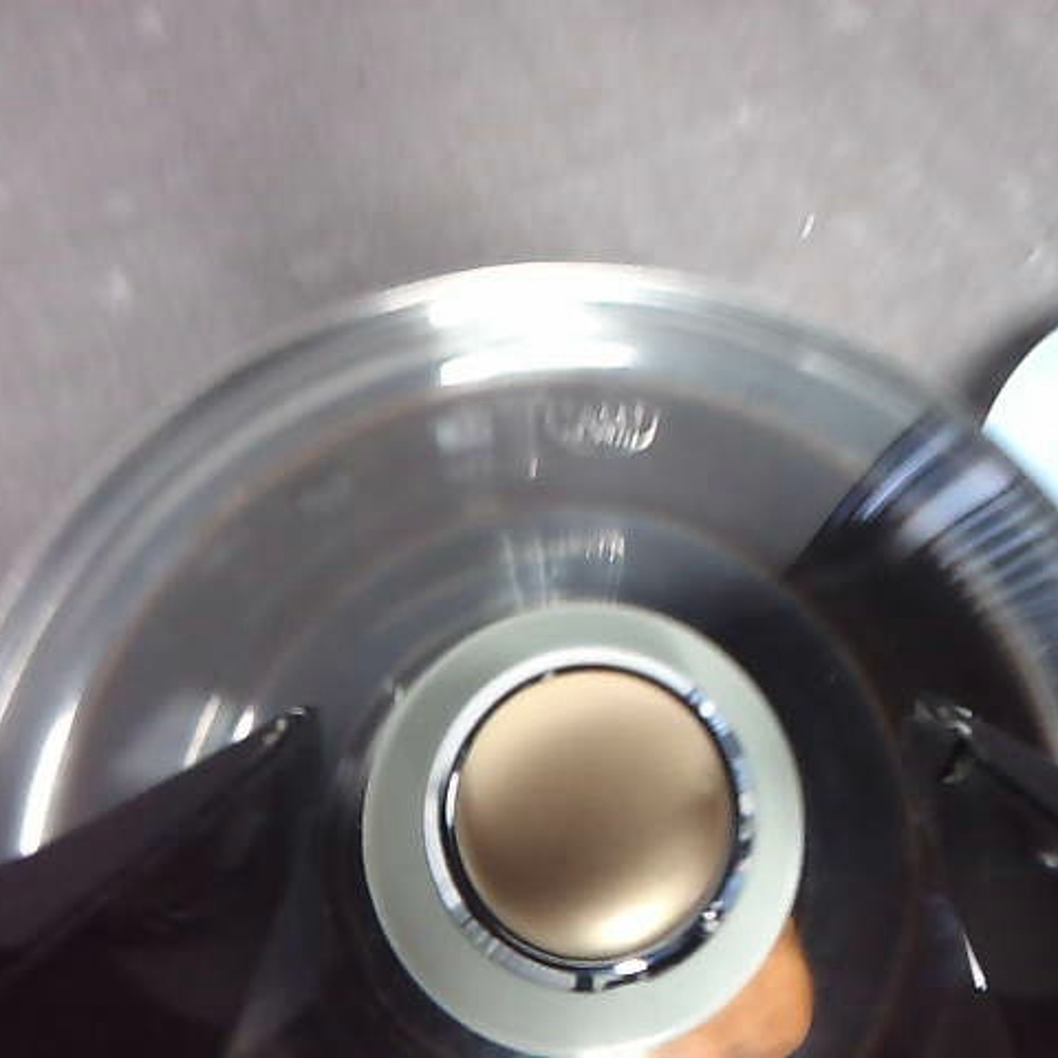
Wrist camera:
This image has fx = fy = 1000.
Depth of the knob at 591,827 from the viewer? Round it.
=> 14 cm
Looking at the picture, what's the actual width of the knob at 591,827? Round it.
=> 4 cm
